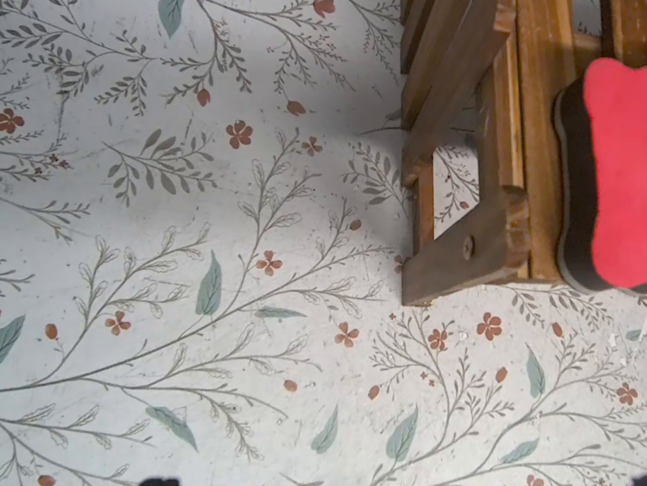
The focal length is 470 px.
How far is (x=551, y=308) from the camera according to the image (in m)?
0.29

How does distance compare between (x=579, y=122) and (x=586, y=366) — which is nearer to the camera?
(x=579, y=122)

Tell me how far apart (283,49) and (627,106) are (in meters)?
0.23

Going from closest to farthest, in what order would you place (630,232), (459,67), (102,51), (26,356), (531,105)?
(630,232)
(531,105)
(459,67)
(26,356)
(102,51)

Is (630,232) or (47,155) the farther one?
(47,155)

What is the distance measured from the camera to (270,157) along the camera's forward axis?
1.002 feet

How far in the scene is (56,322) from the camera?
0.28 m

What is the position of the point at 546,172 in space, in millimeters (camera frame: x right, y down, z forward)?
(77, -23, 151)

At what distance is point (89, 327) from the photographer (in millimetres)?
284

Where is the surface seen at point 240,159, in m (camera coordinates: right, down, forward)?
(-0.049, -0.049, 0.304)

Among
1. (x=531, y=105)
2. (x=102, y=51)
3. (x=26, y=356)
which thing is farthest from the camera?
(x=102, y=51)

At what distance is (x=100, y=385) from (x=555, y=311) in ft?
0.90

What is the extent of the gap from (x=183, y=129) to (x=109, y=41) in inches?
2.72

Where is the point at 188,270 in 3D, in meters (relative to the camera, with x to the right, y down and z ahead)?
(-0.076, 0.015, 0.291)

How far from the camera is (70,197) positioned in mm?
296

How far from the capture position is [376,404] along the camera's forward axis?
0.28 metres

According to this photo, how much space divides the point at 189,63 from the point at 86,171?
0.09m

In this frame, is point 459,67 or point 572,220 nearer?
point 572,220

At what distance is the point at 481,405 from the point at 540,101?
0.624ft

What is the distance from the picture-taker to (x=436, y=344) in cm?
28.8

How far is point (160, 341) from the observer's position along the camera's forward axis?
0.931 ft

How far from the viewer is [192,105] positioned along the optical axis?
30.9cm

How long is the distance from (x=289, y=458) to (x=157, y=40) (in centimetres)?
25.2
